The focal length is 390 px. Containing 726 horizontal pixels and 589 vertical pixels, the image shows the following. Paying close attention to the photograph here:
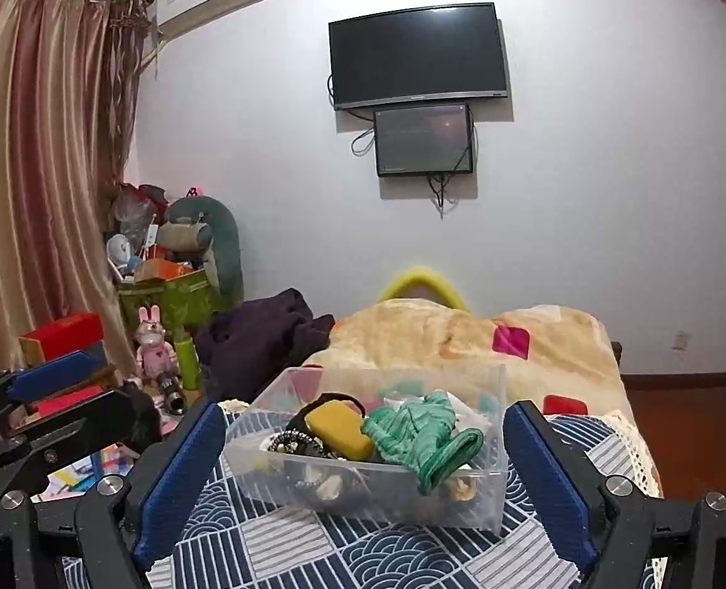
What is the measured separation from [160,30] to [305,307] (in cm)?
197.6

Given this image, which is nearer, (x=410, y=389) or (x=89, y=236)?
(x=410, y=389)

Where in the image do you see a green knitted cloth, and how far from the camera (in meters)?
[424, 434], 0.257 meters

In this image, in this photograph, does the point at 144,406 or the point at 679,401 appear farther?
the point at 679,401

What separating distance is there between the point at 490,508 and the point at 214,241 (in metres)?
1.788

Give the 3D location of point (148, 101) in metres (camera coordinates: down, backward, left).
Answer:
(-1.179, -1.873, 1.292)

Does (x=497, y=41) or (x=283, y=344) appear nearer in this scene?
(x=283, y=344)

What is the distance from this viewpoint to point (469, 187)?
4.979 feet

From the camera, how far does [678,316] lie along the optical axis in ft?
4.382

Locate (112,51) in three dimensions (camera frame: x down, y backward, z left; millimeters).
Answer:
(-1410, -1546, 1428)

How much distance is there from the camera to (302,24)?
1512mm

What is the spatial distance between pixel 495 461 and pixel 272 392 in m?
0.257

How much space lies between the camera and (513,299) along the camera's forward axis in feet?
5.200

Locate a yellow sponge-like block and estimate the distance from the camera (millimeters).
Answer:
(338, 429), 333 millimeters

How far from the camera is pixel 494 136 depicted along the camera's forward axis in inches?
56.04

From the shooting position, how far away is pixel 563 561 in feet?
0.678

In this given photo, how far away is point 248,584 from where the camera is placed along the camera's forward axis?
237 millimetres

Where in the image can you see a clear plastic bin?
[273, 465]

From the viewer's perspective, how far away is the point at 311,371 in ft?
1.466

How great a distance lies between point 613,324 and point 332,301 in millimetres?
1322
